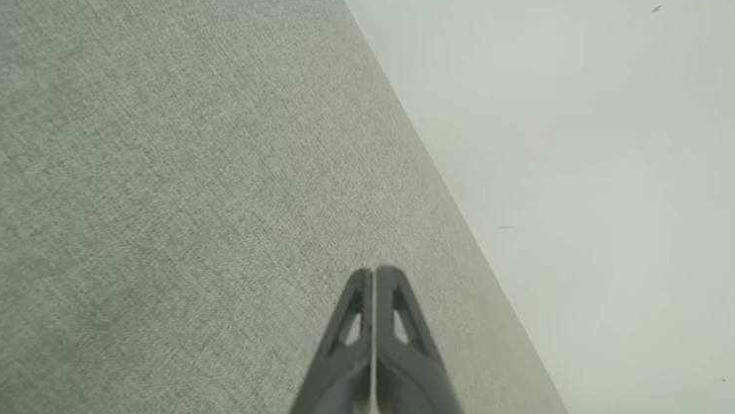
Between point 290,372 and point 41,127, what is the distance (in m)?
0.133

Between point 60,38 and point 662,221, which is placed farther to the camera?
point 662,221

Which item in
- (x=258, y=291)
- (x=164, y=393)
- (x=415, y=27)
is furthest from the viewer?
(x=415, y=27)

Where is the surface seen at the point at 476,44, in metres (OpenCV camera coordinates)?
(0.126, -0.186, 0.581)

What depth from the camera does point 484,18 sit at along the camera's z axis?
56.9 cm

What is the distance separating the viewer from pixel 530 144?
610mm

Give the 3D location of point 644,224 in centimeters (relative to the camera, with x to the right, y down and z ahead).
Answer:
(35.8, 2.3, 61.7)

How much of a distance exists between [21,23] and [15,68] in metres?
0.020

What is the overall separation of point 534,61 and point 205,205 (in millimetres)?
479

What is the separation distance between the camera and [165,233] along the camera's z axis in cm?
18.5

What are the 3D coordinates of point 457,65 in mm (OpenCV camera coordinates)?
(107, -166, 593)

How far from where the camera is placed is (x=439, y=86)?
0.606 m

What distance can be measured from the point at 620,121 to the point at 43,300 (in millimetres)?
605

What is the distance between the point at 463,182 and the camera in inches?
25.30

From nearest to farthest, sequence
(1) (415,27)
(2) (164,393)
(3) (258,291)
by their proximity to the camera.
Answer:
(2) (164,393), (3) (258,291), (1) (415,27)

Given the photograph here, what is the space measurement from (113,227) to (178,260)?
0.026 meters

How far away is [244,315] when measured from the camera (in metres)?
0.200

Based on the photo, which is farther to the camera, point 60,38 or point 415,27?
point 415,27

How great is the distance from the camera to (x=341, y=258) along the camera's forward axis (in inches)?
10.57

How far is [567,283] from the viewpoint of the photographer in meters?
0.667

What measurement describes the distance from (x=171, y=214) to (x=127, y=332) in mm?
52

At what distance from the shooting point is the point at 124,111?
7.68 inches
